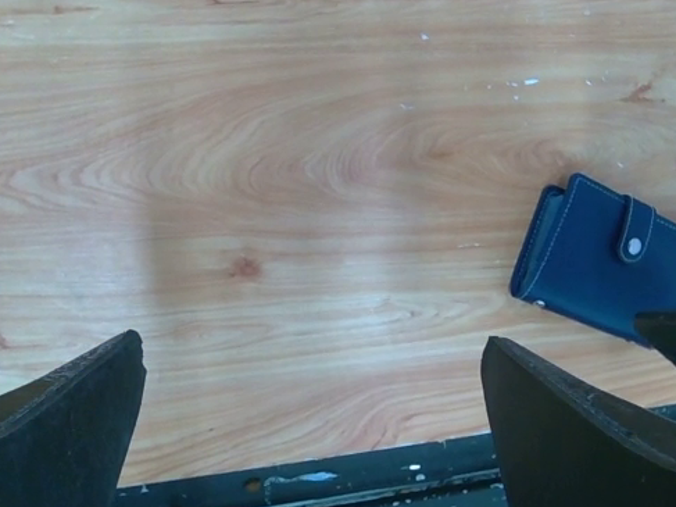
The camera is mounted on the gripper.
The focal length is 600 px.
The along-axis distance from the fingertips to the card holder at [611, 259] works out to 15.2cm.
The left/right displacement of the card holder at [611, 259] relative to the tool tip is 17.5cm to the right.
